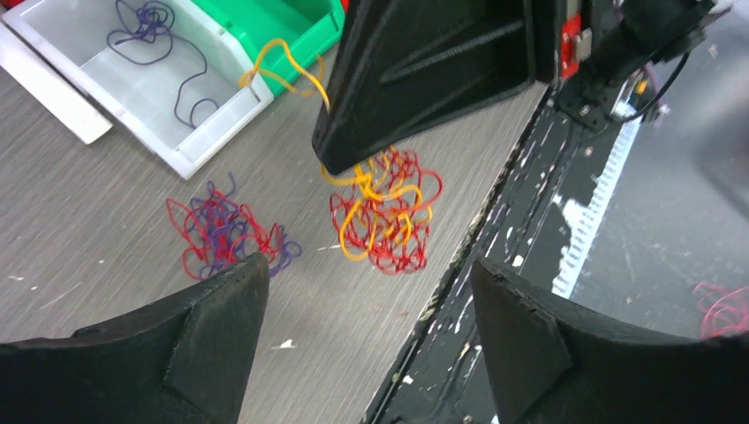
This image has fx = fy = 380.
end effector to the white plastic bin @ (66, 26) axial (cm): 26.9
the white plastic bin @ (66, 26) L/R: left
